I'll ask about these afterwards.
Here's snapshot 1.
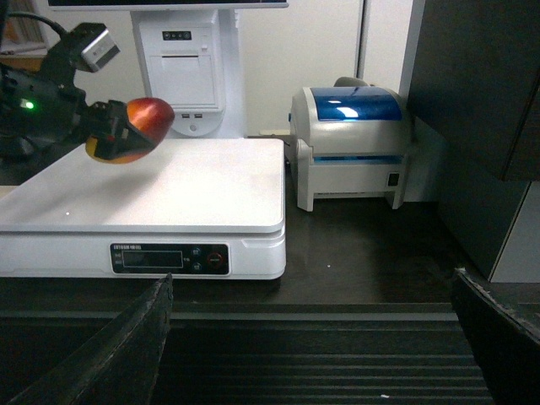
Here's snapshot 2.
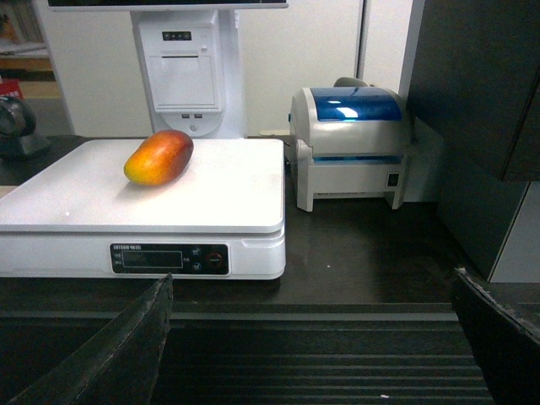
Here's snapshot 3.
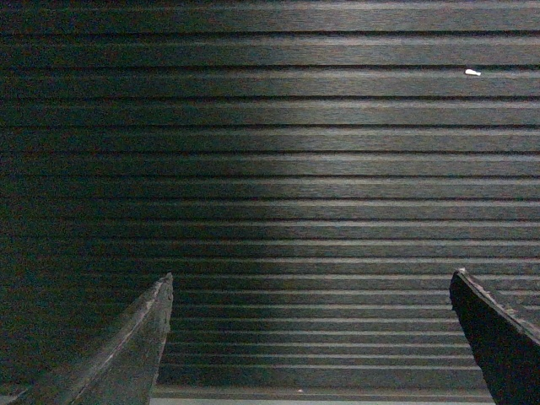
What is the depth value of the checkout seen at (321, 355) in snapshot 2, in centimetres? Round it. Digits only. 42
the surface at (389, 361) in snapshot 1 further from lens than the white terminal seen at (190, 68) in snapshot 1 No.
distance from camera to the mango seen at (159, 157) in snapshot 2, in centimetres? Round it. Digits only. 42
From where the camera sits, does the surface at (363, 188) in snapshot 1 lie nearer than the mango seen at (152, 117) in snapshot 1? No.
